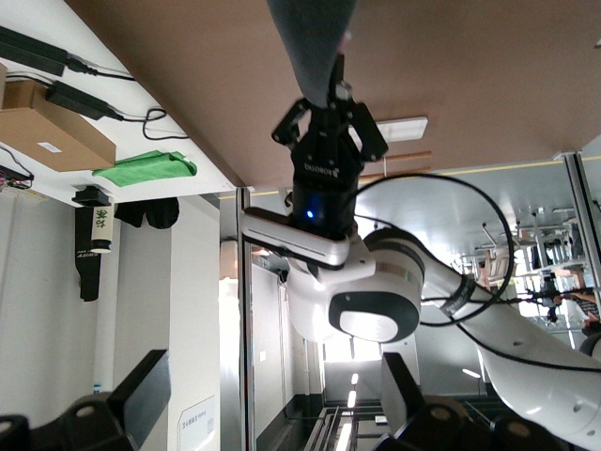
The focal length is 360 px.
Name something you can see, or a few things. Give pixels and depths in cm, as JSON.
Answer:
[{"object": "towel", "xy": [313, 42], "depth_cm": 30.6}]

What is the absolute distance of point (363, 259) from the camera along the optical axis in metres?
0.407

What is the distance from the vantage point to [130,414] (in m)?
0.115

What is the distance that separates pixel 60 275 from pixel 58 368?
60.7 centimetres

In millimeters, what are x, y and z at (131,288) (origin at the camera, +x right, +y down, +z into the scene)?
(-1214, 439, 2566)

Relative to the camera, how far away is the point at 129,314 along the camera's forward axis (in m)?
2.529

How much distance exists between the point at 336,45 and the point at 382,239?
0.846ft

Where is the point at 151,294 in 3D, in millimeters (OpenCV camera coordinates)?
(-1064, 475, 2544)

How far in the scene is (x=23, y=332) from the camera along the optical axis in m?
2.154

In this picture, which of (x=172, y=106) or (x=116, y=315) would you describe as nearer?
(x=172, y=106)

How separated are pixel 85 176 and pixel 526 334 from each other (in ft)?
4.233

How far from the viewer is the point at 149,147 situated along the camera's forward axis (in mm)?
1039

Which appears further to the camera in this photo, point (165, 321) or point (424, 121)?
point (165, 321)

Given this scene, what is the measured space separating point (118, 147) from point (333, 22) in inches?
36.52

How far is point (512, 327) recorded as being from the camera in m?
0.518

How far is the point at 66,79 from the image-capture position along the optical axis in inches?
29.06

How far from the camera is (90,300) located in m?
2.534

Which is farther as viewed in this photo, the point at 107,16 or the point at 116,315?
the point at 116,315
